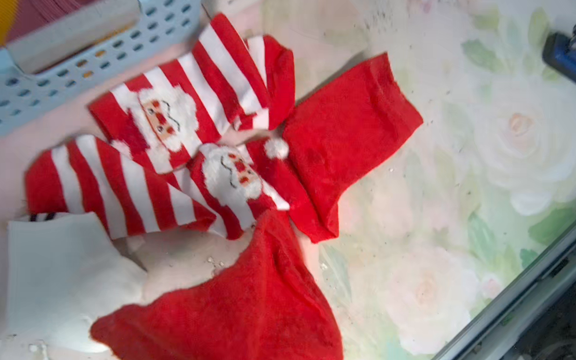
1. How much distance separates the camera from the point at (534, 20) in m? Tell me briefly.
Approximately 0.411m.
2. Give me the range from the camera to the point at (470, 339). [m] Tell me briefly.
I'd estimate 0.313m.
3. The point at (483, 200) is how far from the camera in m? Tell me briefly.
Roughly 0.346m.
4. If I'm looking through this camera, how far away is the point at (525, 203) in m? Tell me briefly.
0.361m.
